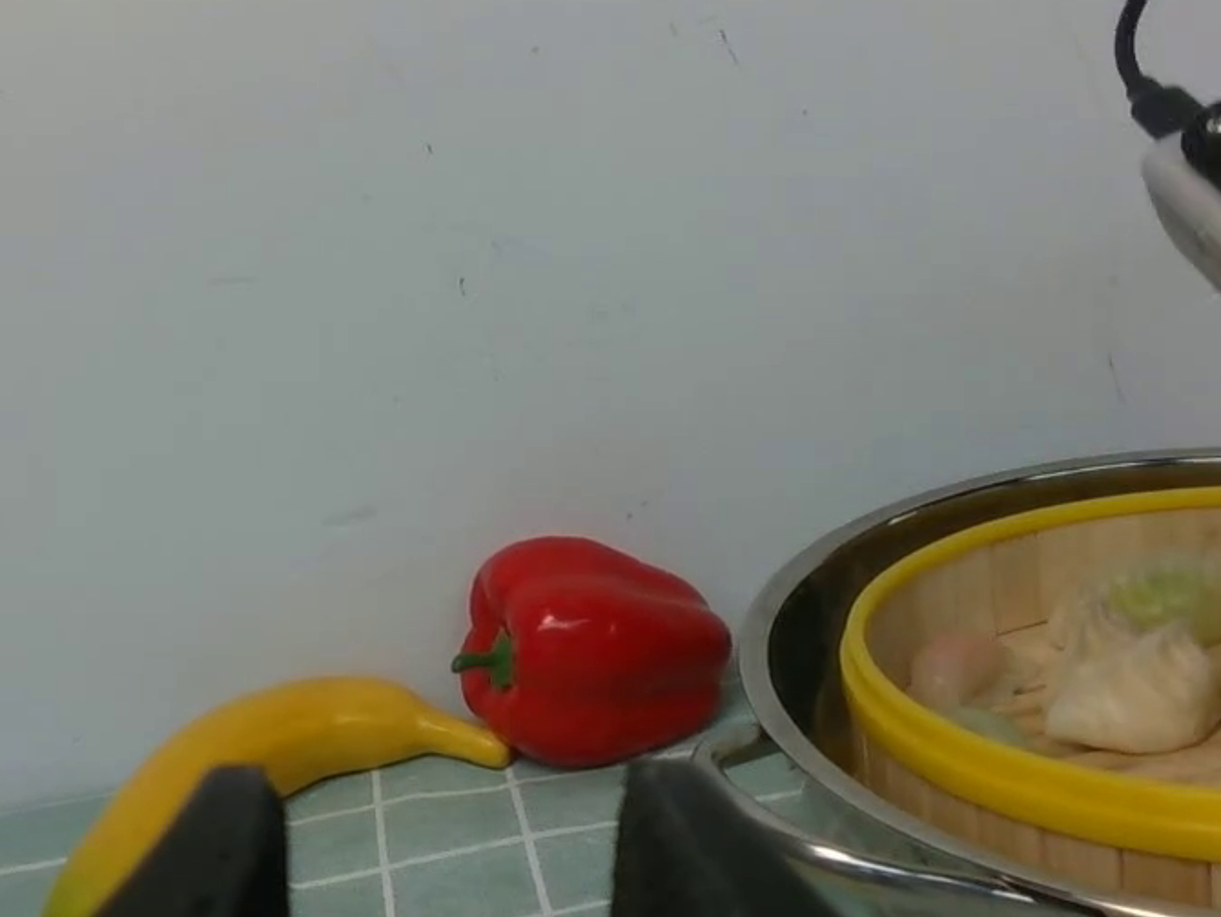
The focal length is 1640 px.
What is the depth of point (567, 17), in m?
0.55
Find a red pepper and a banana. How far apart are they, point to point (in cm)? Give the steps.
Red pepper: at (589, 646), depth ≈ 56.8 cm
Banana: at (263, 739), depth ≈ 60.5 cm
Difference in the image plane ≈ 12.2 cm
Depth difference = 60.5 - 56.8 = 3.7 cm
Straight-line distance = sqrt(difference in the image plane^2 + depth difference^2) = sqrt(12.2^2 + 3.7^2) = 12.7 cm
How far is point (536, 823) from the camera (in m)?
0.57
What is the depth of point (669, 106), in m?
0.56
